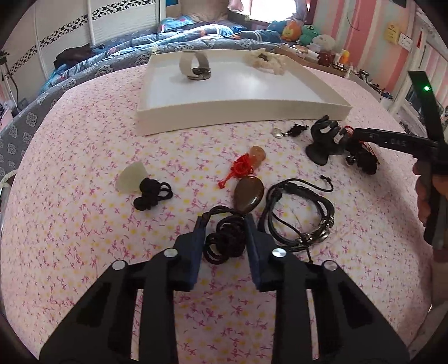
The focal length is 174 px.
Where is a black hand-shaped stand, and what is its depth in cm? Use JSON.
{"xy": [325, 140], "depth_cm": 16.8}
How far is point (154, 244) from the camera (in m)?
0.117
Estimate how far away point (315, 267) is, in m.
0.065
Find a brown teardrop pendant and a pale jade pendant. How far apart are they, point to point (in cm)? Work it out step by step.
Brown teardrop pendant: at (248, 195), depth ≈ 13.8 cm
Pale jade pendant: at (133, 178), depth ≈ 14.4 cm
Gap across the image ≈ 10.4 cm
Depth gap = 14.4 − 13.8 = 0.6 cm
Total distance = √(gap across the image² + depth gap²) = √(10.4² + 0.6²) = 10.4 cm
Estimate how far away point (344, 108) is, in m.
0.223
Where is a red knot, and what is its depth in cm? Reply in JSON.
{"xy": [242, 167], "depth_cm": 15.6}
